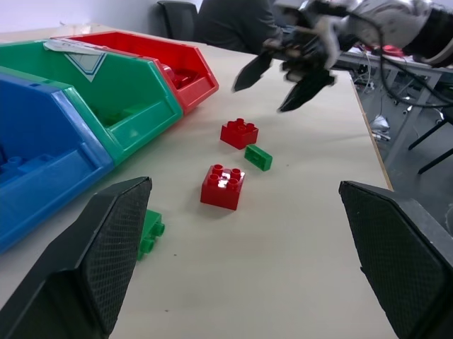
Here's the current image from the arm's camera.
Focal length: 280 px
Q1. If I want a cropped picture showing the red block at column 222, row 183 without the small green block at column 153, row 226, should I cut from the right or left side?
A1. left

Q2. Would sliding the small green block at column 153, row 226 a little rightward in the image bring it nearer to the red block at column 222, row 183?
A2. yes

